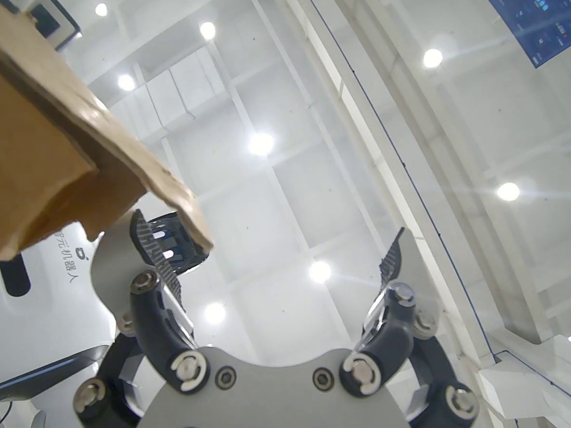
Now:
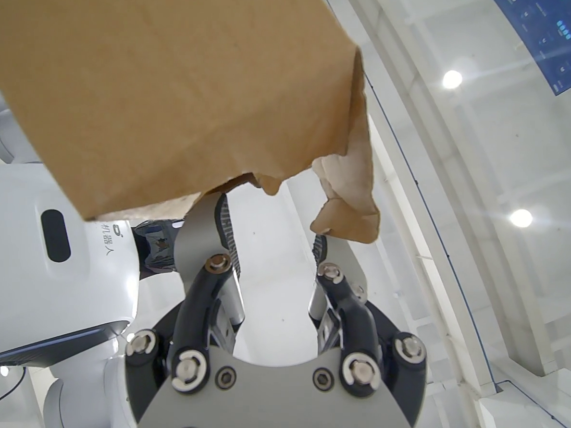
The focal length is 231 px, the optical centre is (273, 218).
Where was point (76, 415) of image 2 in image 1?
out of view
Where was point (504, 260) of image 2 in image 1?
[494, 234]
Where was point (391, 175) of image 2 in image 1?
[378, 159]
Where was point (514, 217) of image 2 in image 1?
[501, 191]
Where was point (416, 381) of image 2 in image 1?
on the gripper
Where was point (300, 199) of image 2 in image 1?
[290, 188]
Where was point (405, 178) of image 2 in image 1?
[392, 161]
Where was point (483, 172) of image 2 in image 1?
[469, 149]
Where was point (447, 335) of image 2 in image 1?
[444, 311]
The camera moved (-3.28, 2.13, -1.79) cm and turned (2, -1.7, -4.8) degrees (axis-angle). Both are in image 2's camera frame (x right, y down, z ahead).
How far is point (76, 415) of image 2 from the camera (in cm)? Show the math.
In image 1: out of view, so can't triangulate
Estimated depth ≈ 29.4 cm
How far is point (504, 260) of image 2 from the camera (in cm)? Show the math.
In image 1: (494, 234)
Lens distortion: too large to triangulate
Estimated depth ≈ 366.2 cm
